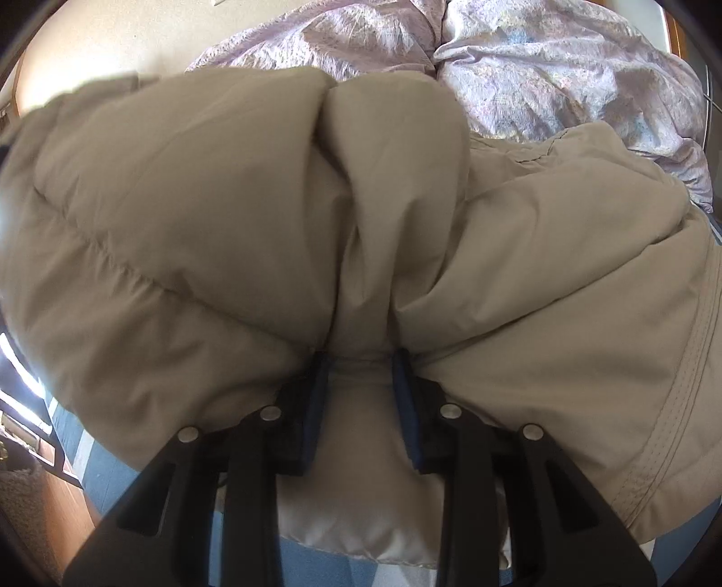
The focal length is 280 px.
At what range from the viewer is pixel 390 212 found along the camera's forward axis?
79 mm

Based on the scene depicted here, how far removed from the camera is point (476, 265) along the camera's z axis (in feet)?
0.28

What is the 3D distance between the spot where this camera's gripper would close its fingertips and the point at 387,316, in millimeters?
44

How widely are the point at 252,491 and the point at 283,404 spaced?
0.03m

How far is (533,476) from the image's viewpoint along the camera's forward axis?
0.04 m

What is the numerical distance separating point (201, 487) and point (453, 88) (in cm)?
45.8

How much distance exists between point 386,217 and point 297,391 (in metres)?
0.06

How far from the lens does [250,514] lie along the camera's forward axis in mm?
39

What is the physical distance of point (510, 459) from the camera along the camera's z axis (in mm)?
57

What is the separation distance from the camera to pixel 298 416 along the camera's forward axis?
0.239ft

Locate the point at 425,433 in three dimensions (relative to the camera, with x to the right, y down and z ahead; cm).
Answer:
(1.8, 3.9, 6.9)

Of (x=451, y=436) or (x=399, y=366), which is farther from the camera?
(x=399, y=366)

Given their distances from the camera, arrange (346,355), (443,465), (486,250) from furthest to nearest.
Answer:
(346,355), (486,250), (443,465)

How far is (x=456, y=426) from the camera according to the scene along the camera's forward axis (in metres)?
0.07

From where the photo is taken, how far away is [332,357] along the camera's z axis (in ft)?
0.36

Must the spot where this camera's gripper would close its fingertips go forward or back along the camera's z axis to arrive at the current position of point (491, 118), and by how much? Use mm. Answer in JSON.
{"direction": "forward", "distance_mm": 159}

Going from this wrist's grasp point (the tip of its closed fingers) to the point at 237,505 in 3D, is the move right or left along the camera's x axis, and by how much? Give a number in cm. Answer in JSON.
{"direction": "left", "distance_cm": 2.6}

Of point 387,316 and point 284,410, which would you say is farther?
point 387,316

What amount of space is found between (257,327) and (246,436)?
41 millimetres

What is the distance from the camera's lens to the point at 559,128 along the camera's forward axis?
25.4 cm

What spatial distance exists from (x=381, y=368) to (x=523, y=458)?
0.223 feet

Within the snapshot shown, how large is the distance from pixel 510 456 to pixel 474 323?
1.84 inches

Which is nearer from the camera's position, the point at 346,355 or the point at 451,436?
the point at 451,436

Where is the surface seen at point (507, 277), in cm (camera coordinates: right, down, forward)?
(4.9, -0.6, 8.3)

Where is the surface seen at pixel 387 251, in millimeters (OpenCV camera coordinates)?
(8, -13, 83)

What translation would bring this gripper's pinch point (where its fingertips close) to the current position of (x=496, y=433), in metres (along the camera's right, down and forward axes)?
(0.038, 0.003, -0.064)

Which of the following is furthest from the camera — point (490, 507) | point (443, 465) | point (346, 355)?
point (346, 355)
